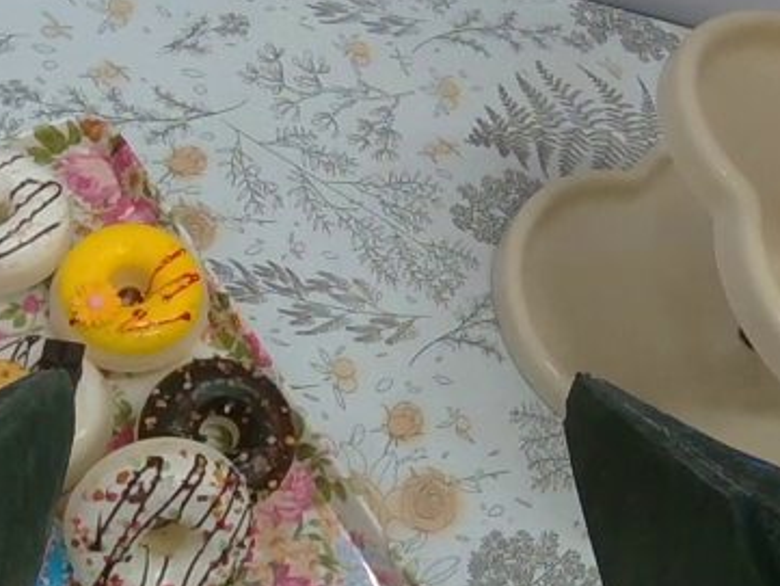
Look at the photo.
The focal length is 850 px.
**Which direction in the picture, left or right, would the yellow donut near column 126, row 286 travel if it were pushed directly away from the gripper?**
left

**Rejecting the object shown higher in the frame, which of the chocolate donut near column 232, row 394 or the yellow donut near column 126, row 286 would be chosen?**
the chocolate donut

